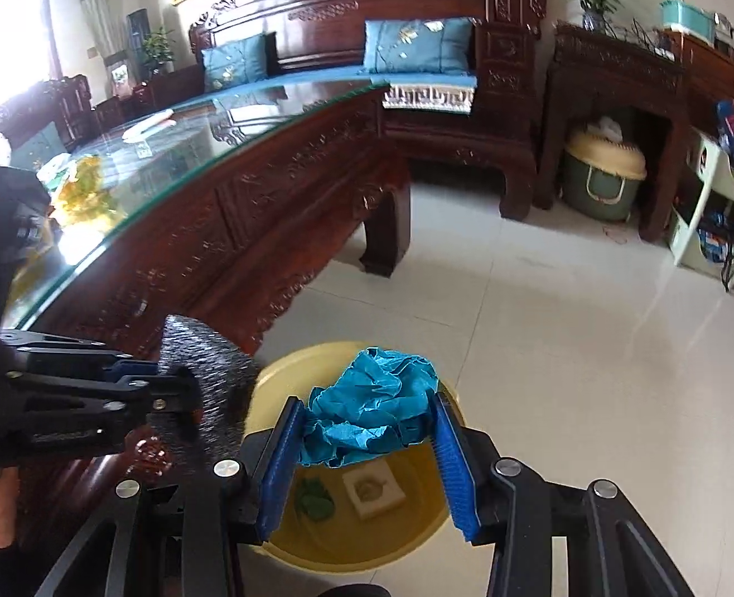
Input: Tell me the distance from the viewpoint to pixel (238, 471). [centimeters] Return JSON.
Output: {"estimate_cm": 7.1}
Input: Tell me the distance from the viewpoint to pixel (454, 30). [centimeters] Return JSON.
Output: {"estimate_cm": 107.9}
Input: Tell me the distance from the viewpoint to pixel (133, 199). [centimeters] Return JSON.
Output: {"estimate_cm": 28.8}
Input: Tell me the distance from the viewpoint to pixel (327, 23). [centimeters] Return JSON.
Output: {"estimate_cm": 134.8}
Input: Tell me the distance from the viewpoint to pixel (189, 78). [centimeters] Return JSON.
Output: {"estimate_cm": 162.9}
